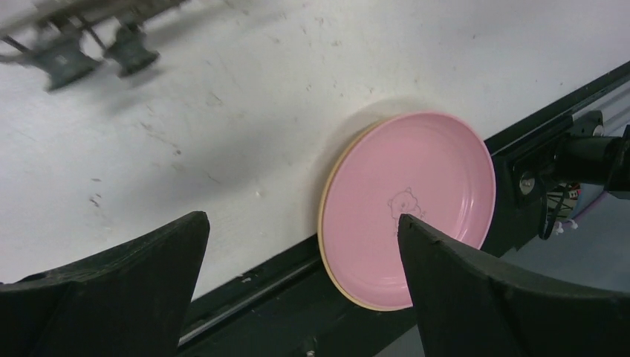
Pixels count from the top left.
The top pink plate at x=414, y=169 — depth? 32.7 centimeters
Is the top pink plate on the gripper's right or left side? Right
